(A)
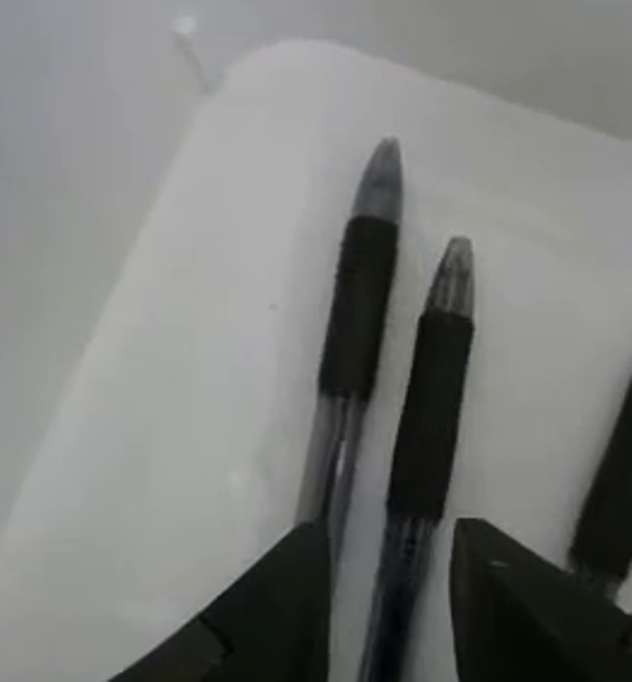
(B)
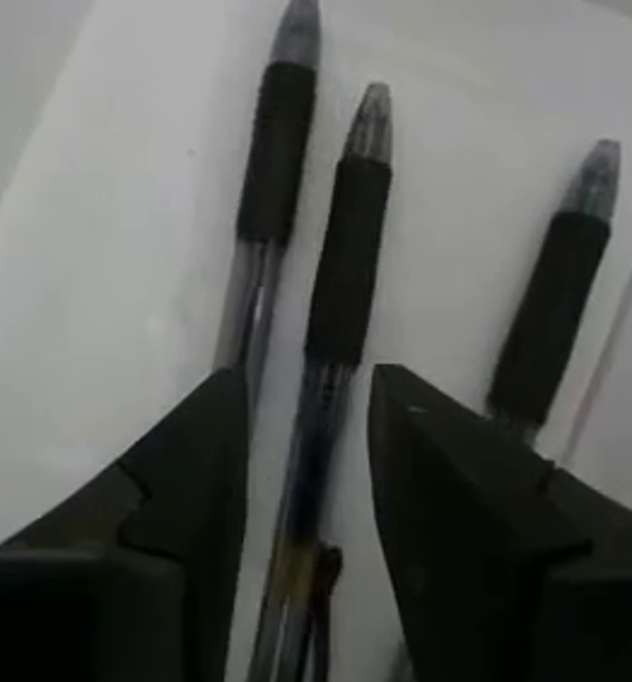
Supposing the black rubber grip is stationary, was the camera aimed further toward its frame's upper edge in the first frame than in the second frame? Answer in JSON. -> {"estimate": "yes"}
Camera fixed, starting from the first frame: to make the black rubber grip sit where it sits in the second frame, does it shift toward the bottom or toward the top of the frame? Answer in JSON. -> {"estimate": "toward the top"}
